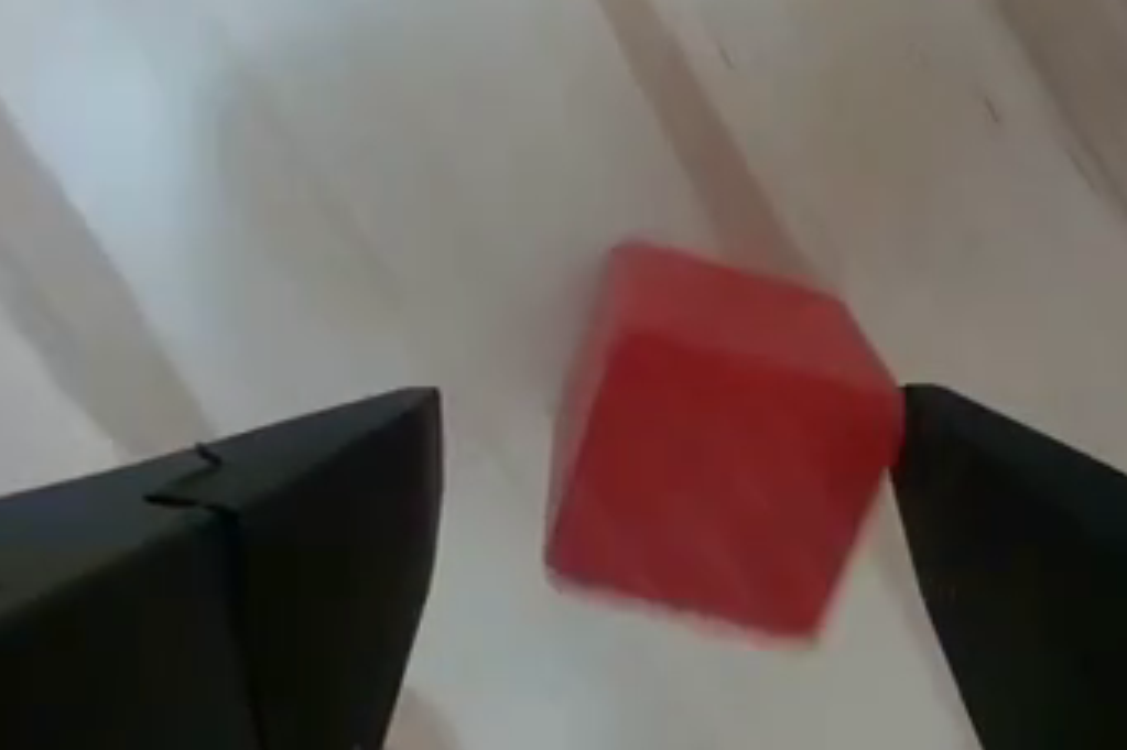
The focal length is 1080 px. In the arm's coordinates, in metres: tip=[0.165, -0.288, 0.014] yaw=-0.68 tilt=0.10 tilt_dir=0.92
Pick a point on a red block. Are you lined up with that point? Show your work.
Red block: at (718, 441)
Going straight down, the gripper lands at: (671, 438)
Offset right in the image ≈ 0.003 m
Offset up in the image ≈ 0.004 m
Image right, in the arm's axes = (cos(yaw), sin(yaw)) = (cos(-0.68), sin(-0.68)) = (0.778, -0.629)
Image up, in the arm's axes = (-sin(yaw), cos(yaw)) = (0.629, 0.778)
Move = offset right * image right + offset up * image up = 0.003 * (0.778, -0.629) + 0.004 * (0.629, 0.778) = (0.005, 0.001) m
Target = tip + move = (0.165, -0.288) + (0.005, 0.001) = (0.170, -0.287) m
Distance to move = sqrt(0.005^2 + 0.001^2) = 0.005 m
Lined up (within 0.02 m)? 0.005 < 0.02, so yes
